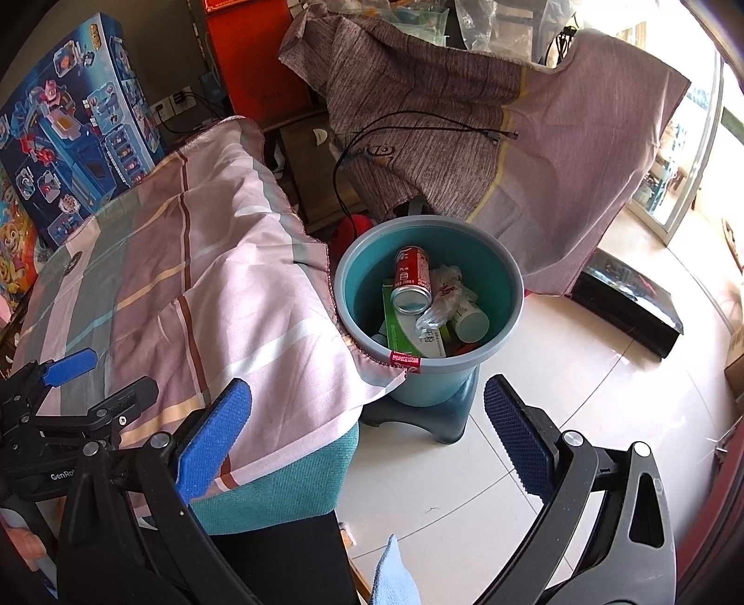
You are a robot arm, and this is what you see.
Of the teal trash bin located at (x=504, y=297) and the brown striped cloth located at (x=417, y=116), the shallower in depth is the teal trash bin.
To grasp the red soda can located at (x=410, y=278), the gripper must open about 4.7 cm.
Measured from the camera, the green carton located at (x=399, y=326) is 38.4 cm away.
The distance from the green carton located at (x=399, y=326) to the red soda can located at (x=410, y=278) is 6.7 cm.
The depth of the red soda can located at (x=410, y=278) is 36.7 cm.
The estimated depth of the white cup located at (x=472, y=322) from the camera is 37.0 cm.
